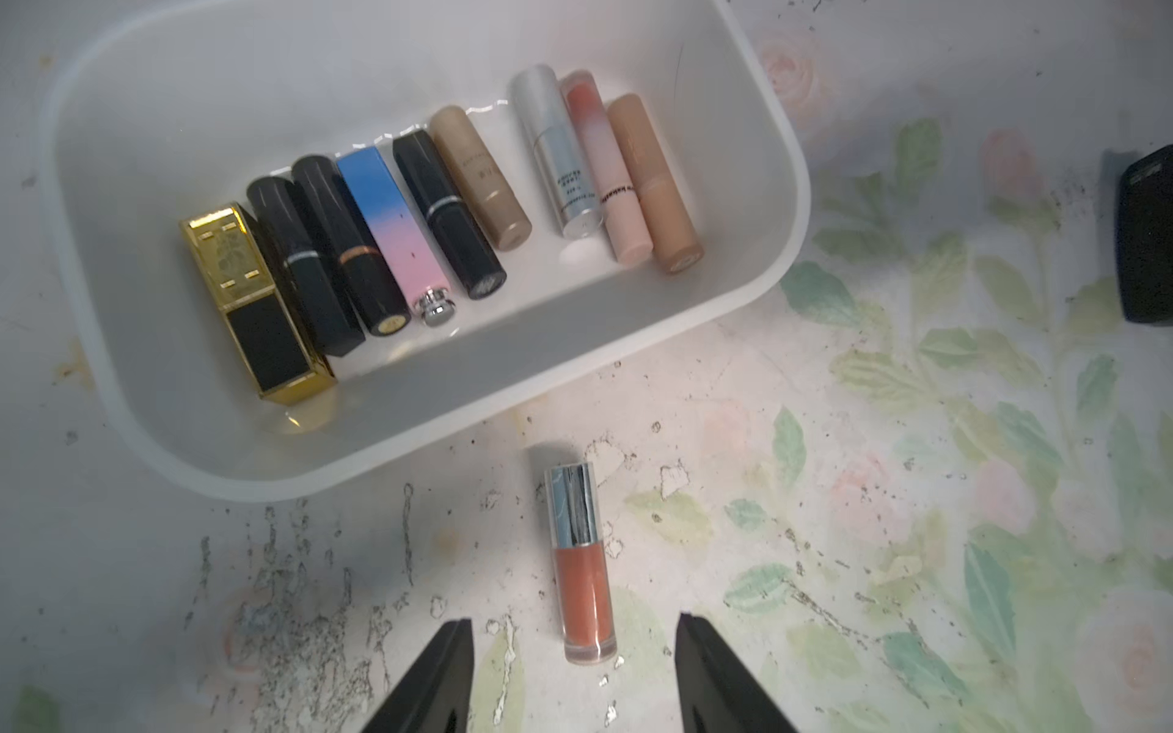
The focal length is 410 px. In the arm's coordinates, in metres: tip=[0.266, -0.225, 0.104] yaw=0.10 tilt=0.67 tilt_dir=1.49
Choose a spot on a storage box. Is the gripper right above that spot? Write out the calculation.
Storage box: pixel (800, 211)
Spot straight below the gripper: (544, 552)
Offset right in the image ≈ 0.092 m
Offset up in the image ≈ 0.124 m
Image right, in the arm's axes = (cos(yaw), sin(yaw)) = (cos(0.10), sin(0.10)) = (0.995, 0.100)
Image up, in the arm's axes = (-sin(yaw), cos(yaw)) = (-0.100, 0.995)
Move = offset right × image right + offset up × image up = 0.092 × (0.995, 0.100) + 0.124 × (-0.100, 0.995) = (0.079, 0.133) m
Goal = tip + move = (0.266, -0.225) + (0.079, 0.133) = (0.345, -0.092) m
Distance to move = √(0.079² + 0.133²) = 0.155 m
Lined up (within 0.02 m)? 0.155 ≥ 0.02, so no
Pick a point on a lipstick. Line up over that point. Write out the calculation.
Lipstick: pixel (582, 559)
Spot straight below the gripper: (544, 552)
Offset right in the image ≈ 0.014 m
Offset up in the image ≈ 0.001 m
Image right, in the arm's axes = (cos(yaw), sin(yaw)) = (cos(0.10), sin(0.10)) = (0.995, 0.100)
Image up, in the arm's axes = (-sin(yaw), cos(yaw)) = (-0.100, 0.995)
Move = offset right × image right + offset up × image up = 0.014 × (0.995, 0.100) + 0.001 × (-0.100, 0.995) = (0.014, 0.002) m
Goal = tip + move = (0.266, -0.225) + (0.014, 0.002) = (0.280, -0.223) m
Distance to move = √(0.014² + 0.002²) = 0.014 m
Lined up before the move (within 0.02 m)? 0.014 < 0.02, so yes
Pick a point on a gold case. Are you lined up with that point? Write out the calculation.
Gold case: pixel (247, 298)
Spot straight below the gripper: (544, 552)
Offset right in the image ≈ -0.123 m
Offset up in the image ≈ 0.099 m
Image right, in the arm's axes = (cos(yaw), sin(yaw)) = (cos(0.10), sin(0.10)) = (0.995, 0.100)
Image up, in the arm's axes = (-sin(yaw), cos(yaw)) = (-0.100, 0.995)
Move = offset right × image right + offset up × image up = -0.123 × (0.995, 0.100) + 0.099 × (-0.100, 0.995) = (-0.132, 0.086) m
Goal = tip + move = (0.266, -0.225) + (-0.132, 0.086) = (0.134, -0.139) m
Distance to move = √((-0.132)² + 0.086²) = 0.158 m
Lined up (within 0.02 m)? 0.158 ≥ 0.02, so no
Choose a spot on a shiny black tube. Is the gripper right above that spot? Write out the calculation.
Shiny black tube: pixel (304, 273)
Spot straight below the gripper: (544, 552)
Offset right in the image ≈ -0.103 m
Offset up in the image ≈ 0.111 m
Image right, in the arm's axes = (cos(yaw), sin(yaw)) = (cos(0.10), sin(0.10)) = (0.995, 0.100)
Image up, in the arm's axes = (-sin(yaw), cos(yaw)) = (-0.100, 0.995)
Move = offset right × image right + offset up × image up = -0.103 × (0.995, 0.100) + 0.111 × (-0.100, 0.995) = (-0.114, 0.100) m
Goal = tip + move = (0.266, -0.225) + (-0.114, 0.100) = (0.152, -0.125) m
Distance to move = √((-0.114)² + 0.100²) = 0.152 m
Lined up (within 0.02 m)? 0.152 ≥ 0.02, so no
